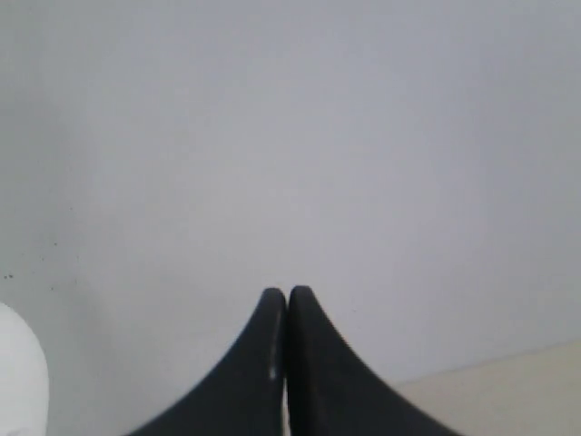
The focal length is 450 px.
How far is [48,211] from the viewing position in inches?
27.77

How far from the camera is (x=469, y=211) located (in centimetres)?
67.1

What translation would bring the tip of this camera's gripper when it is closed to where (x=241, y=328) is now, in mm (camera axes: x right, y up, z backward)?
(-76, -171, -587)

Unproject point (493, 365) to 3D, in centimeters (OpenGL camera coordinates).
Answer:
(31.3, -25.5, -69.4)

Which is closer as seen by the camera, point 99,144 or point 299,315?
point 299,315

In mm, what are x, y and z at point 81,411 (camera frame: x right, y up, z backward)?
(-335, -340, -728)

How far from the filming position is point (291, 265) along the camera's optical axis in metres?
0.694

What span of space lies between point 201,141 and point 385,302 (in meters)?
0.374

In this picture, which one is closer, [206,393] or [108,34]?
[206,393]

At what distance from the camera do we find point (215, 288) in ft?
2.309

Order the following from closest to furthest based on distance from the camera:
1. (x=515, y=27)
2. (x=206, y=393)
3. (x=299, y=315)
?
(x=206, y=393)
(x=299, y=315)
(x=515, y=27)

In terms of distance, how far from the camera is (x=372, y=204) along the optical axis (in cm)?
67.8

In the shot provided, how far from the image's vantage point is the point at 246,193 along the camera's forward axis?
687mm

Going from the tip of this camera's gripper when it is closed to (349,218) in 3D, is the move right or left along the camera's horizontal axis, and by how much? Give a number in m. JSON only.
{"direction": "right", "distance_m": 0.093}

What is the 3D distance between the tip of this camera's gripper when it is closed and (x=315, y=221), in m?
0.566

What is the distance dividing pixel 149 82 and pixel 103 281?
31.8 centimetres

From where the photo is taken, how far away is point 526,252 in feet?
2.205

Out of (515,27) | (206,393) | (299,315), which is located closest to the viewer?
(206,393)

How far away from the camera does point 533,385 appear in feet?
2.033

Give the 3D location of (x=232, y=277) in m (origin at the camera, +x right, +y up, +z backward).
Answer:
(-0.089, -0.122, -0.701)

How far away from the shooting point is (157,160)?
0.690 metres

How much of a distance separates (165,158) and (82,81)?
16.9 centimetres

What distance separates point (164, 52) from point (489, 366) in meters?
0.688

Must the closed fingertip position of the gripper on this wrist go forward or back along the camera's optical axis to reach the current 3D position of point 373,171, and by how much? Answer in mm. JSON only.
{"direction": "forward", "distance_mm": 553}

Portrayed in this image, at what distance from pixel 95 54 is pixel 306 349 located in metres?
0.707

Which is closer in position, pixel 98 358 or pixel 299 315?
pixel 299 315
